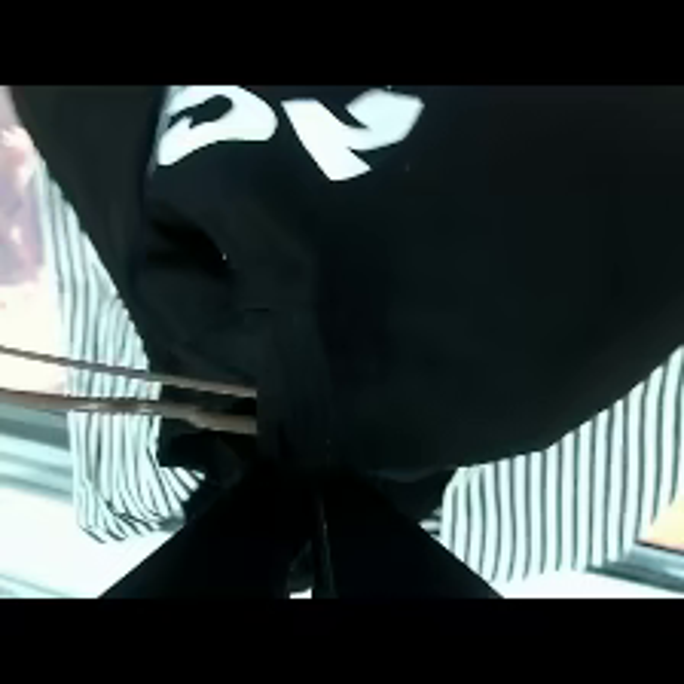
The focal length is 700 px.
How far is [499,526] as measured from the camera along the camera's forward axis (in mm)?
437

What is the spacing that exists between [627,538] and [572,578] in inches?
1.64

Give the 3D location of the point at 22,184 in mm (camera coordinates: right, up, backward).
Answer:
(-189, 134, -484)

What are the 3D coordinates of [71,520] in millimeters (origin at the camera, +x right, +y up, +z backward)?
(-182, -115, -567)

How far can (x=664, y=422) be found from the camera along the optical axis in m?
0.391

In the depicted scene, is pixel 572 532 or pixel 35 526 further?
pixel 35 526

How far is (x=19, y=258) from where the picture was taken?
50.5 cm

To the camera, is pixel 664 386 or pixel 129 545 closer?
pixel 664 386

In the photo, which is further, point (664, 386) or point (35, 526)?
point (35, 526)

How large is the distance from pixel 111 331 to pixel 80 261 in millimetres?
52

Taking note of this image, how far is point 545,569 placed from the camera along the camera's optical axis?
43.6 cm

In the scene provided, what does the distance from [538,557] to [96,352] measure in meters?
0.327

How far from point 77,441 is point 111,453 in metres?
0.028

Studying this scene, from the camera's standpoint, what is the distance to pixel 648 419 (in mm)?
393

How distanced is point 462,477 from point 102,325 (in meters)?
0.264

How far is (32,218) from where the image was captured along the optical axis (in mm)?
489

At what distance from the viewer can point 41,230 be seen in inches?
19.24

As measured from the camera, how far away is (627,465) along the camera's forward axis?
40.5 cm

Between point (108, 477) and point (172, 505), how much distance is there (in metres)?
0.049

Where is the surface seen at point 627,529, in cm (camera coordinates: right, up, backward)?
(19.5, -8.9, -41.4)

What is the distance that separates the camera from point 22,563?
0.597 m
